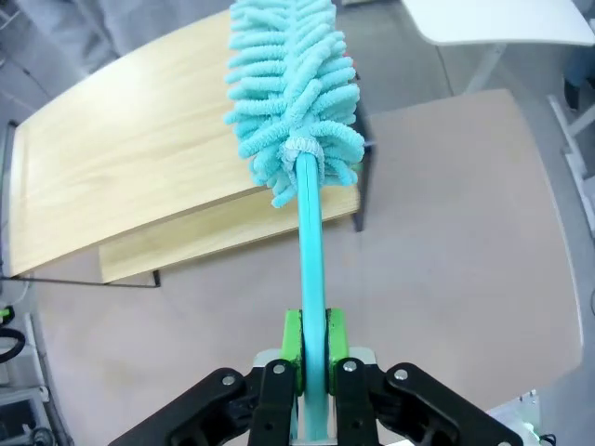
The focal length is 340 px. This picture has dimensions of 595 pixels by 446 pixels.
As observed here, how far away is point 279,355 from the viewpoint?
0.381 feet

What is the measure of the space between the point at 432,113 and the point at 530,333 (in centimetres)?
45.6

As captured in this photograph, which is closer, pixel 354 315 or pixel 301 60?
pixel 301 60

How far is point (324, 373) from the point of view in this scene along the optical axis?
124mm

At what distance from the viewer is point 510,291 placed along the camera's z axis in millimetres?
515

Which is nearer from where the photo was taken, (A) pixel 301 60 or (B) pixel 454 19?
(A) pixel 301 60

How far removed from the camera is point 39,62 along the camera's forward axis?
1.47 metres

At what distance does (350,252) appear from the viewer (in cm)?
57.1

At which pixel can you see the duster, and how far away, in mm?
[289, 84], 152 mm

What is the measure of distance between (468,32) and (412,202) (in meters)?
0.45

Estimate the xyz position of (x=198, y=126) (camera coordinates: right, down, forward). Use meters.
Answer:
(-0.085, -0.090, 0.275)

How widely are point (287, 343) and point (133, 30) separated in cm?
58.0

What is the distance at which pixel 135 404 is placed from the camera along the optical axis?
23.10 inches

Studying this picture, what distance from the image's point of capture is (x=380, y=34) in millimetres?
1568

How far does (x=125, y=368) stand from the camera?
1.973 ft

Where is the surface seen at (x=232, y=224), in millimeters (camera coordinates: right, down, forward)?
(-85, -8, 443)

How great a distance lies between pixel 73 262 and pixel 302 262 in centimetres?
73.9

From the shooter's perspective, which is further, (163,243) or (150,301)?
(150,301)
